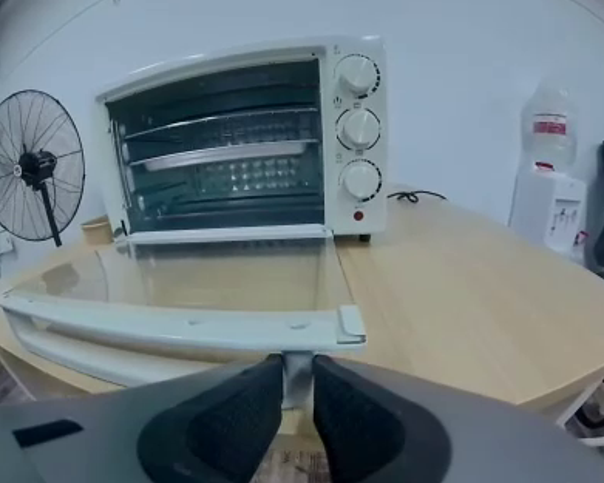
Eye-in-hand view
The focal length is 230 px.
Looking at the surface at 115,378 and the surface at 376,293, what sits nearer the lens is the surface at 115,378.
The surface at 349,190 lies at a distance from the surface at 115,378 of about 11.5 inches.
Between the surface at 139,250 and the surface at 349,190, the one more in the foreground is the surface at 349,190.
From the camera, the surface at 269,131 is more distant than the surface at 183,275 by 1.8 inches.
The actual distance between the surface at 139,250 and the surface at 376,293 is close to 14.5 inches.
